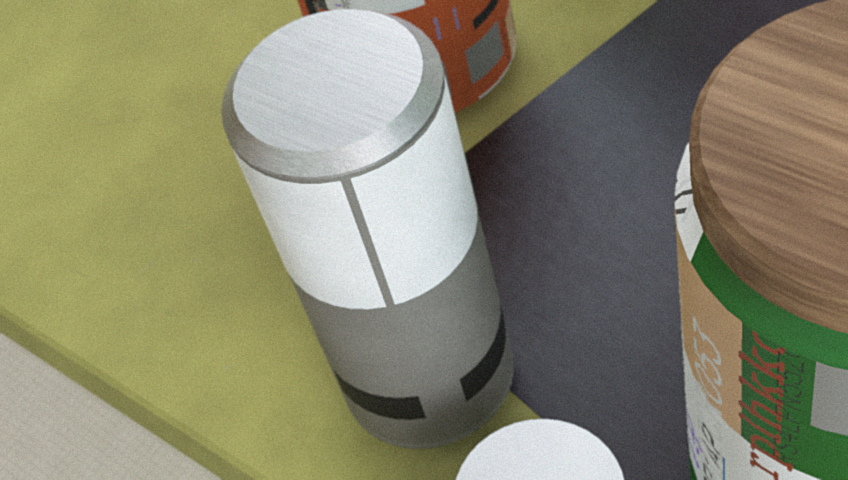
In this picture, how far from the camera is the can seen at (x=375, y=220) (mm)? 309 mm
In this picture, how far from the camera is the spot at pixel (x=714, y=234) (mm)? 258 mm
In this picture, how far from the camera is the spot at pixel (x=121, y=125) (mm)? 507 mm
In this picture, how far from the camera is the spot at pixel (x=572, y=442) (mm)? 343 mm
In this picture, how far from the camera is the spot at pixel (x=383, y=268) (mm)? 324 mm
In this picture, how far from the camera is the spot at pixel (x=470, y=195) (mm)? 338 mm
